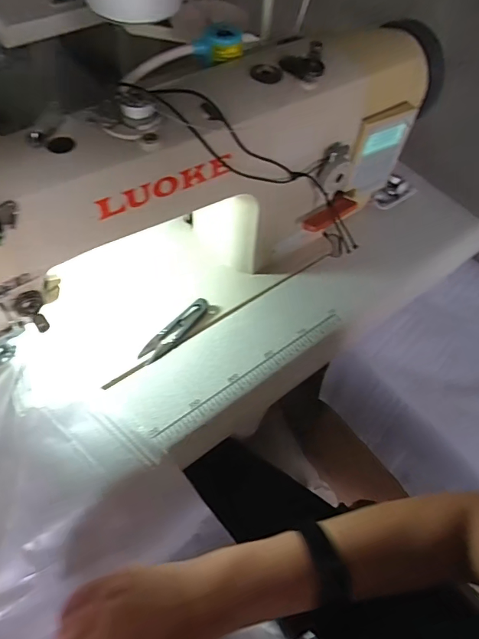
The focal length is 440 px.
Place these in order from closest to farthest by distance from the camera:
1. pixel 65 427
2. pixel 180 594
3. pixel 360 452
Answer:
pixel 180 594 → pixel 65 427 → pixel 360 452

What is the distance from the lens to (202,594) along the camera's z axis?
324mm

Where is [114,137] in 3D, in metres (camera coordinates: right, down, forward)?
(-0.096, -0.140, 0.338)

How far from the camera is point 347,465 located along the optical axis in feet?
3.751

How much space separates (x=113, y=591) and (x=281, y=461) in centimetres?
97.8

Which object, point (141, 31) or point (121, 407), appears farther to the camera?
point (141, 31)

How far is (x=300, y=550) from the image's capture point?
34.6cm

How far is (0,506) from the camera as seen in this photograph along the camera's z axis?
37.9 cm

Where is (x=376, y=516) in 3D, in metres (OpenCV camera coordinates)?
(0.114, 0.164, 0.365)

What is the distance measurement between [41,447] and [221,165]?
313 mm

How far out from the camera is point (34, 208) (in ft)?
1.056

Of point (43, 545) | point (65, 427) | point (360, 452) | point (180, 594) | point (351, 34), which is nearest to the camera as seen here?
point (180, 594)

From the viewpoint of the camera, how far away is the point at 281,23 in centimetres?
67.3

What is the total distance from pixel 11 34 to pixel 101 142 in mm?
806

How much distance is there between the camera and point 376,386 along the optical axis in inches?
29.80

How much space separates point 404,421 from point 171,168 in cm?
59.0

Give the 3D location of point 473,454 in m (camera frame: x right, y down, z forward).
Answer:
(0.371, 0.214, 0.695)

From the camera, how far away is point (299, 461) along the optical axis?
1246 millimetres

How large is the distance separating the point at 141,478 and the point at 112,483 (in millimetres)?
28

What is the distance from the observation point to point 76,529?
0.395 metres

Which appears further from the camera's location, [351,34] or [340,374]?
[340,374]

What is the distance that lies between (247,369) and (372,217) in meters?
0.322

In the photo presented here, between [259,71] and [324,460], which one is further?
[324,460]
